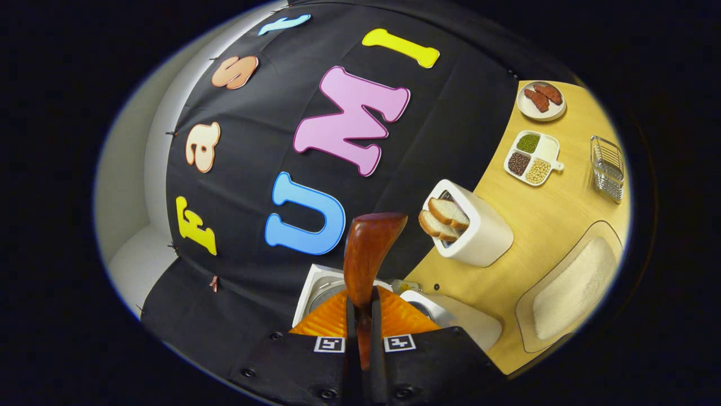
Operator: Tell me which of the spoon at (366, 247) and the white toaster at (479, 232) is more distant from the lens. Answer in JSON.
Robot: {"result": "white toaster"}
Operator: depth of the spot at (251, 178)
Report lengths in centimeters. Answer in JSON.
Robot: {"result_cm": 57.1}
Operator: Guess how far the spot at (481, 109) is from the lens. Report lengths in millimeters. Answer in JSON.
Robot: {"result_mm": 450}
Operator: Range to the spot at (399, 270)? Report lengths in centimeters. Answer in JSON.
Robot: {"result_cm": 74.6}
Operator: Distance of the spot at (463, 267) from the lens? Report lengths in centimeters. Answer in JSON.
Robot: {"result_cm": 44.1}
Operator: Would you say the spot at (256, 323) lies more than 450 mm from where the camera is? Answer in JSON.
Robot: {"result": true}
